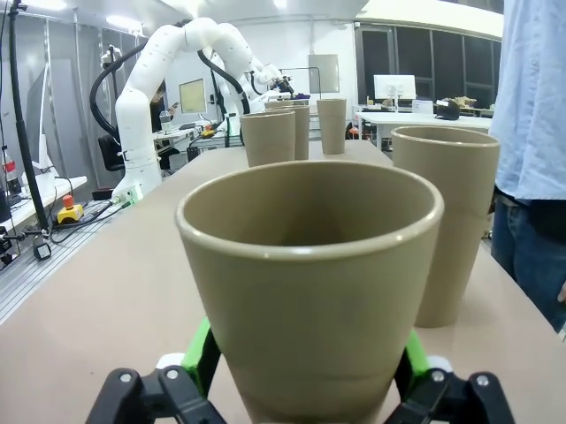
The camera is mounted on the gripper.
Prompt: How much farther into the scene does the point at [172, 133] lie than the point at [477, 123] in meters?
Response: About 0.71 m.

Prompt: I want to know how far the point at [401, 117] is from the camera. [meters]
Response: About 1.86 m.

Prompt: Compare the depth of the point at [453, 26] and the point at [130, 21]; which is closer to the camera?
Response: The point at [130, 21].

Prompt: Which is the far one, the point at [58, 115] or the point at [108, 34]?
Response: The point at [108, 34].

